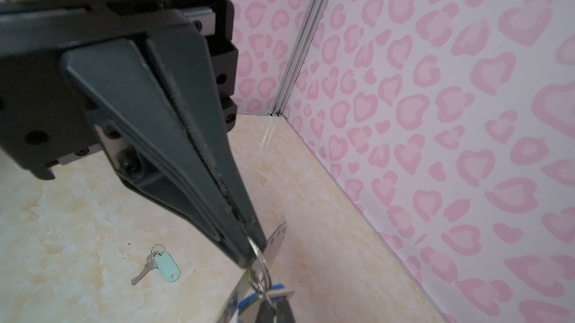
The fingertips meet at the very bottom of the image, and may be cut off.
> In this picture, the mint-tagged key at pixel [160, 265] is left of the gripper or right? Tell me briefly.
From what I can see, left.
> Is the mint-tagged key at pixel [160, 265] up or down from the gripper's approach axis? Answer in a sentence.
Move down.
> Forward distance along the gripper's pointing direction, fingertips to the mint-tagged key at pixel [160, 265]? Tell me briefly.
Around 20 cm forward.
